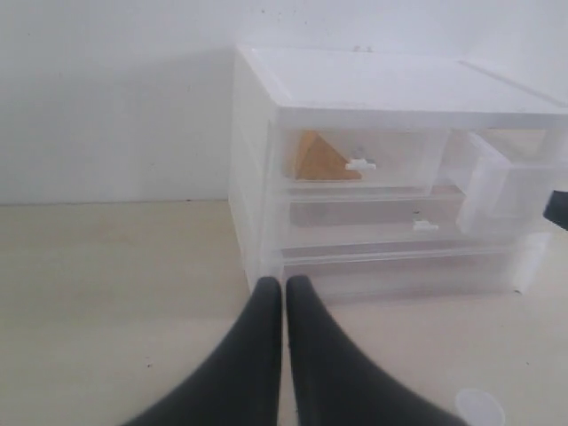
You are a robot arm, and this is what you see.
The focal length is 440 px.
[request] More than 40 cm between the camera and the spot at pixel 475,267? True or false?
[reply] True.
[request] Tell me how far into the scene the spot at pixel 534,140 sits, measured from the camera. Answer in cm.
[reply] 46.2
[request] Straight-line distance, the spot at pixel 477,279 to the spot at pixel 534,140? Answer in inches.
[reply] 7.1
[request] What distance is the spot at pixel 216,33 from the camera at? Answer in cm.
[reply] 56.8
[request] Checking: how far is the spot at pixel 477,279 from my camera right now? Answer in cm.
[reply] 54.2
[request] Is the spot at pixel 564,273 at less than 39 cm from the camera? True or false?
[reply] False.
